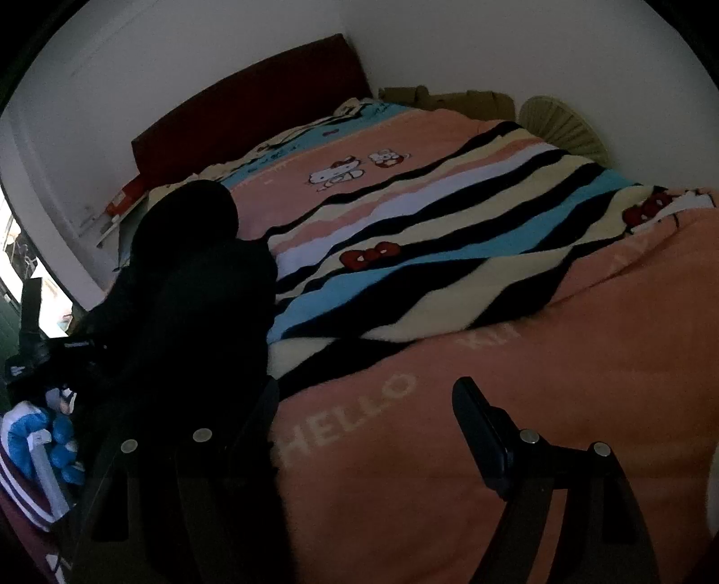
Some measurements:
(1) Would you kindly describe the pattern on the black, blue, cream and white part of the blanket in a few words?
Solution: Wavy diagonal stripes
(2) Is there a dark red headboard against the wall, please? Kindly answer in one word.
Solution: Yes
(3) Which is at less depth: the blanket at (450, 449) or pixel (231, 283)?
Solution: blanket at (450, 449)
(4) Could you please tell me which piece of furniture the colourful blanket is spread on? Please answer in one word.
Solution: Bed
